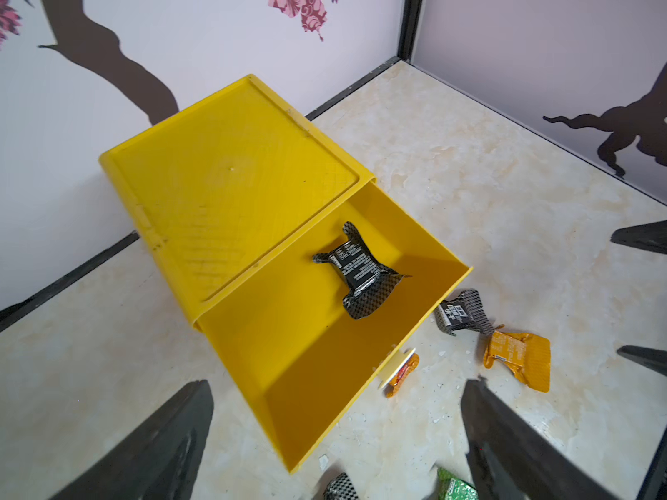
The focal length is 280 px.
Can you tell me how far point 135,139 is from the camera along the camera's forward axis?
0.277m

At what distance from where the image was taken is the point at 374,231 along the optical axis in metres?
0.301

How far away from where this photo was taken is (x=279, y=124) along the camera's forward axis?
286 millimetres

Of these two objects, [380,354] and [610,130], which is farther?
[610,130]

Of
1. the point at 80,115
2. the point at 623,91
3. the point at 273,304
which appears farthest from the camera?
the point at 623,91

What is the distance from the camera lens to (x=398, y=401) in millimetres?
374

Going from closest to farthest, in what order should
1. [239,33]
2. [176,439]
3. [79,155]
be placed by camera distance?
1. [176,439]
2. [79,155]
3. [239,33]

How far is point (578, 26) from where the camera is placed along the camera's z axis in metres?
0.504

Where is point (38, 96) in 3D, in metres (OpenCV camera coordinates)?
(-0.370, -0.181, 0.337)

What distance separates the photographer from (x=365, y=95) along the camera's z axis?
0.647 metres

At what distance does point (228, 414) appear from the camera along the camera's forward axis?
0.369 meters

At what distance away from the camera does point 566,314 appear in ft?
1.385

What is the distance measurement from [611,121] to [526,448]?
0.750 m

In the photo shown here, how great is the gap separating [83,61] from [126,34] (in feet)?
0.211

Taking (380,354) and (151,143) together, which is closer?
(380,354)

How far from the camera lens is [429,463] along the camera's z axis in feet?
1.135

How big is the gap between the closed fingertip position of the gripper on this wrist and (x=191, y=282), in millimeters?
157

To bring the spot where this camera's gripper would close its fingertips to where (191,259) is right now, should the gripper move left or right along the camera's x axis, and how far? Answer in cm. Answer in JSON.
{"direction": "left", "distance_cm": 11.1}

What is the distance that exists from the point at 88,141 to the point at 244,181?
324mm

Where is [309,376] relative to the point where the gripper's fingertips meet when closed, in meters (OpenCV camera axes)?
(-0.018, 0.048, 0.132)

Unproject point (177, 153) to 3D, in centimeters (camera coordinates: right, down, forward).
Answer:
(-15.3, -8.9, 26.9)

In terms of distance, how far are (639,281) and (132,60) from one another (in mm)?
817

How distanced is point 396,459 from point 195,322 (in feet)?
0.966

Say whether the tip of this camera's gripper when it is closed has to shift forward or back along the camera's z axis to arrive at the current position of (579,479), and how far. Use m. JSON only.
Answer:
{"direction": "back", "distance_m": 0.037}

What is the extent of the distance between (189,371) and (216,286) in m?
0.251

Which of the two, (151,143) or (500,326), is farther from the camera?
(500,326)

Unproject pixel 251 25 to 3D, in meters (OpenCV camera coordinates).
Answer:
(-0.141, -0.360, 0.463)
